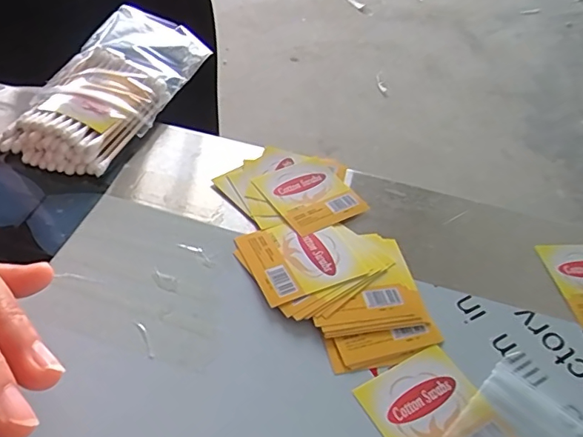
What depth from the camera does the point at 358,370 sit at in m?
0.183

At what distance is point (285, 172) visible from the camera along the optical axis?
9.99 inches

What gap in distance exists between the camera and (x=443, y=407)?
0.586ft

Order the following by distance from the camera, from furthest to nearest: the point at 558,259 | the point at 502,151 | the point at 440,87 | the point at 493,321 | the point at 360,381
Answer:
1. the point at 440,87
2. the point at 502,151
3. the point at 558,259
4. the point at 493,321
5. the point at 360,381

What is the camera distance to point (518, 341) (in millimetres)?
202

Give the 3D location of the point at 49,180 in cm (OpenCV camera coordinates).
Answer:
(-11.3, -1.8, 23.0)

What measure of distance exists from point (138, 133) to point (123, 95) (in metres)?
0.024

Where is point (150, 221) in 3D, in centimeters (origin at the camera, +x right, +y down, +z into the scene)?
(-6.2, 0.1, 22.1)

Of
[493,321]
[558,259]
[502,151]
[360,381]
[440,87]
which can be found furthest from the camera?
[440,87]

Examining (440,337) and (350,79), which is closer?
(440,337)

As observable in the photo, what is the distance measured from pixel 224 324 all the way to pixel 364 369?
53mm

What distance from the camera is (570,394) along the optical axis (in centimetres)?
18.8

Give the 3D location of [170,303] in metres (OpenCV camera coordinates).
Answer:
(-0.047, 0.033, 0.192)

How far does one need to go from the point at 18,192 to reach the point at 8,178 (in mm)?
11

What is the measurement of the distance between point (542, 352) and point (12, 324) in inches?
7.36

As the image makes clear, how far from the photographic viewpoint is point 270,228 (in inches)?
8.80

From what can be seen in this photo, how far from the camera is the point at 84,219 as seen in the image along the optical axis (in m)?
0.215

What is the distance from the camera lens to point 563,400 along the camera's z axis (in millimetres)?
185

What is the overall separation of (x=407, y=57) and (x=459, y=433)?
1.170 m

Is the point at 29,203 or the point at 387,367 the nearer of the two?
the point at 387,367

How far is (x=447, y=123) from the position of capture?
3.590 ft

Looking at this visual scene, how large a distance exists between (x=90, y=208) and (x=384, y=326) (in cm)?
13.5

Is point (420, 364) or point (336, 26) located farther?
point (336, 26)
